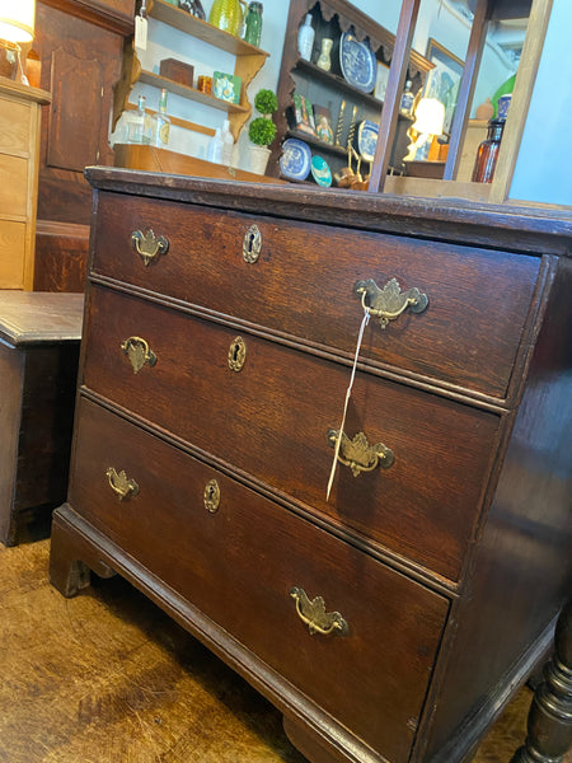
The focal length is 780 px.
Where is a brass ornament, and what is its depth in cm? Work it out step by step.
Position in the image: (389, 299)
Opposite edges: (354, 290), (427, 304)
Size in pixels = sqrt((427 - 354)^2 + (304 - 290)^2) = 74 px
Actual size ≈ 10.3 cm
Depth = focal length * actual size / size in pixels = 780 * 10.3 / 74 = 108.6 cm
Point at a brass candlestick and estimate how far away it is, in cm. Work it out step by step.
Position in the image: (340, 125)
Opposite edges: (337, 145), (343, 101)
Size in pixels = sqrt((343 - 337)^2 + (145 - 101)^2) = 44 px
Actual size ≈ 20.2 cm
Depth = focal length * actual size / size in pixels = 780 * 20.2 / 44 = 358.1 cm
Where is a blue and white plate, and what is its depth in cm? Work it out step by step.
Position in the image: (357, 62)
Opposite edges: (346, 32), (369, 92)
Size in pixels = sqrt((369 - 346)^2 + (92 - 32)^2) = 64 px
Actual size ≈ 28.1 cm
Depth = focal length * actual size / size in pixels = 780 * 28.1 / 64 = 342.5 cm
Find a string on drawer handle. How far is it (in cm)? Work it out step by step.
Position in the image: (346, 403)
Opposite edges: (326, 497), (366, 307)
Size in pixels = sqrt((366 - 326)^2 + (497 - 307)^2) = 194 px
Actual size ≈ 27.1 cm
Depth = focal length * actual size / size in pixels = 780 * 27.1 / 194 = 109.0 cm
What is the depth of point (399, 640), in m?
1.093
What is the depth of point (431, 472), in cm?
106.1
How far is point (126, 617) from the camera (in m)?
1.448
